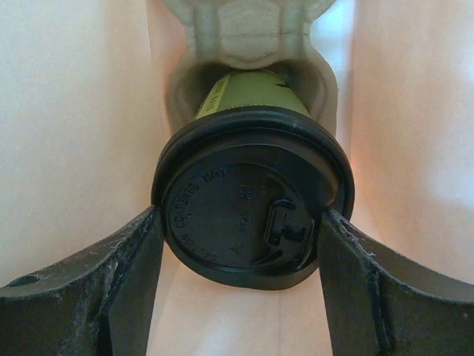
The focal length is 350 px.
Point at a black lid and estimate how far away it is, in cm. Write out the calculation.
Pixel: (254, 172)
Opposite edges: (155, 176), (349, 215)
Span in the image = √((349 − 155)² + (215 − 176)²) = 198 px
Real span ≈ 8.2 cm
Depth = focal length × real span ÷ span in the image = 350 × 8.2 ÷ 198 = 14.5 cm
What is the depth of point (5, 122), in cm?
24.4
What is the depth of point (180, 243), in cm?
14.7
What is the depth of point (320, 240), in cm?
13.6
